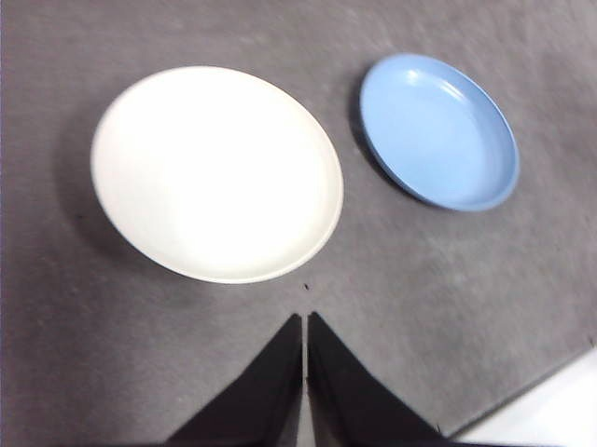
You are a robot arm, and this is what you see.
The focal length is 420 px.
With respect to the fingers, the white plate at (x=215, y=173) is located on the left.
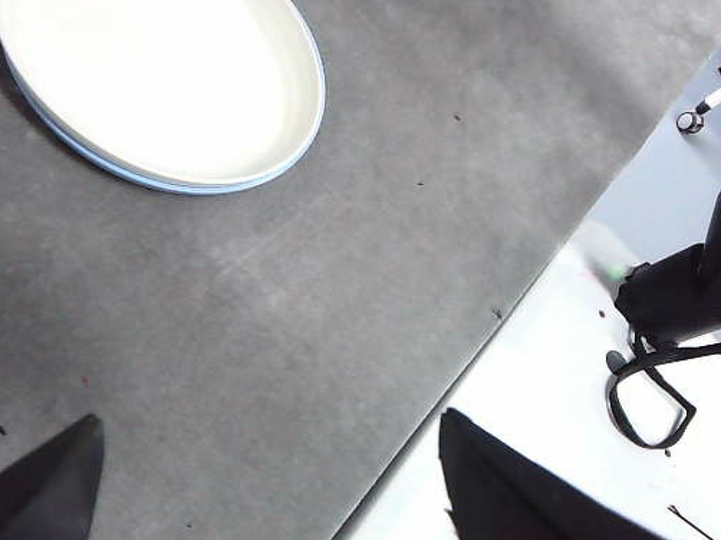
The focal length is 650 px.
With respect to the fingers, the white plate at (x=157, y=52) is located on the left.
